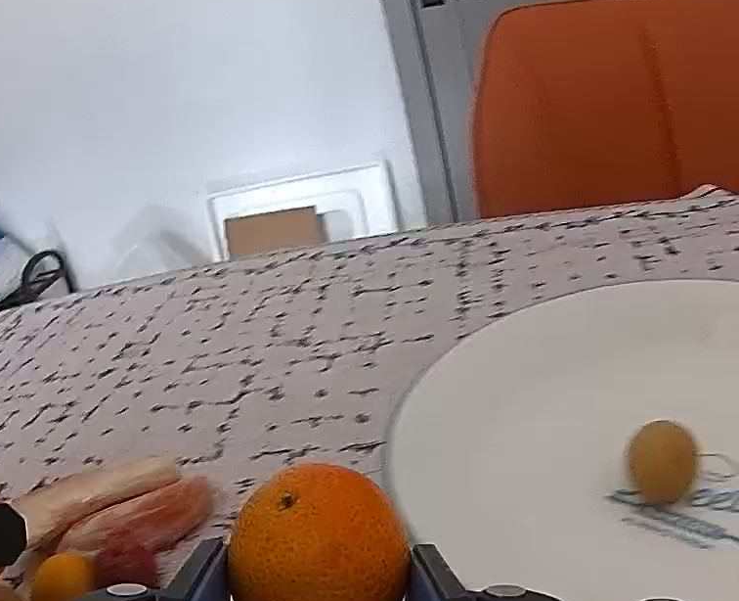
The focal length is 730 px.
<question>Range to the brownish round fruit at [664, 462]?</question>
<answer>22.1 centimeters</answer>
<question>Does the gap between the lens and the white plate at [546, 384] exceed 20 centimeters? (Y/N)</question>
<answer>Y</answer>
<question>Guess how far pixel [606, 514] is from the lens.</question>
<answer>23.1 centimeters</answer>
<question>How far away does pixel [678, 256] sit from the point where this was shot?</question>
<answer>41.2 centimeters</answer>
